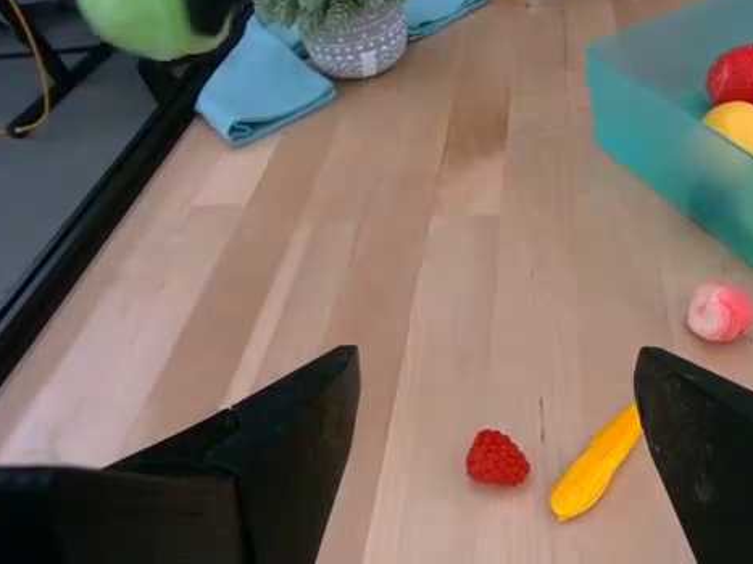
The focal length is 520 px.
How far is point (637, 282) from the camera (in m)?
0.291
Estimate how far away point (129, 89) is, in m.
2.315
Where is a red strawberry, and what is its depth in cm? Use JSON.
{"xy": [495, 458], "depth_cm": 22.1}
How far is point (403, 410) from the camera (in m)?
0.256
